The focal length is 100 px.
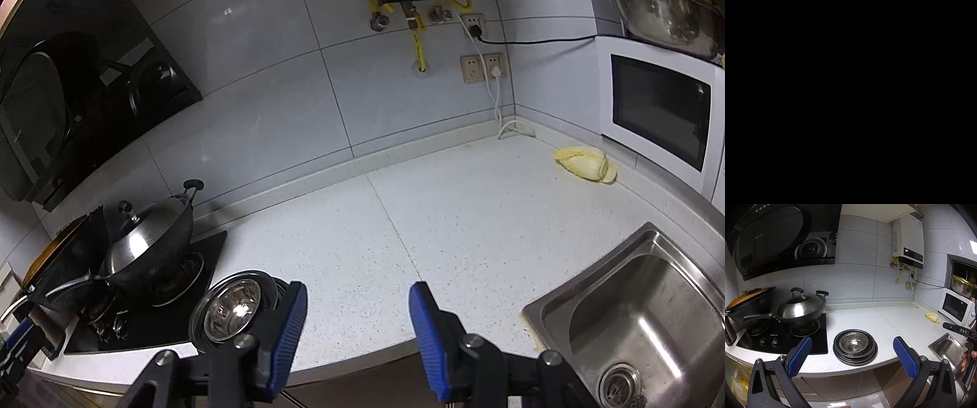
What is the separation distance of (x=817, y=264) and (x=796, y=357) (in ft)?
2.162

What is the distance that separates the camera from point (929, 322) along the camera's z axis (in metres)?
0.665

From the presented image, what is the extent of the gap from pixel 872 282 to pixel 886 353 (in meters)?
0.601

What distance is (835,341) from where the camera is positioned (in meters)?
0.411

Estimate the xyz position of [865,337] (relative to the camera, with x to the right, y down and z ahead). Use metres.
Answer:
(0.066, 0.131, 0.442)

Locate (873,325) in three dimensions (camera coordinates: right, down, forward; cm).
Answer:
(14.9, 10.4, 63.1)

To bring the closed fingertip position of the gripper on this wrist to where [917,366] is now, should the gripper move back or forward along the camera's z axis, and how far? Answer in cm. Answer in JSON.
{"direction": "back", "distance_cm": 7.5}

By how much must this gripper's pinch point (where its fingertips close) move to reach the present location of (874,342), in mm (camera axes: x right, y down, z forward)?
(108, 114, 288)

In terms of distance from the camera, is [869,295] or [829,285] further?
[869,295]

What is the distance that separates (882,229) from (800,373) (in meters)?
1.137

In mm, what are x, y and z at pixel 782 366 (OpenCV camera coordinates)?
(-56, 47, 54)

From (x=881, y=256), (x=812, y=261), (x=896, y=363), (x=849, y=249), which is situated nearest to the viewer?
(x=896, y=363)

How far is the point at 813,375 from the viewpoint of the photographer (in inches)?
12.31

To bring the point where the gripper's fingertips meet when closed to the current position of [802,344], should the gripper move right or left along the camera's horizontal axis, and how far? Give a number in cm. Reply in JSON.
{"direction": "left", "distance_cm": 5.3}

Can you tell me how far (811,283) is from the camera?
2.274 ft

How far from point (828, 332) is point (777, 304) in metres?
0.566

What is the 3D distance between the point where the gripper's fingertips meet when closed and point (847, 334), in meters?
0.349

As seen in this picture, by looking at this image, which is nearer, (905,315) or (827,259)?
(827,259)

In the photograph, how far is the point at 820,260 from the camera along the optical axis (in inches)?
22.97

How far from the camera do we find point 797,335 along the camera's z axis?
1.575 feet

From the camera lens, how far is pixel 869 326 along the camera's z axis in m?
0.617

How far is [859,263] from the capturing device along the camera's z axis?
2.335 feet

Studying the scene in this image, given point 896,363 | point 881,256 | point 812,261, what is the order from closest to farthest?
point 896,363
point 812,261
point 881,256

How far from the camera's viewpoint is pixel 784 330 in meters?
0.507

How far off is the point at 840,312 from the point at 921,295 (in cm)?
91.4

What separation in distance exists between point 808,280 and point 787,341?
47.1 centimetres

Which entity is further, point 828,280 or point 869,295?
point 869,295
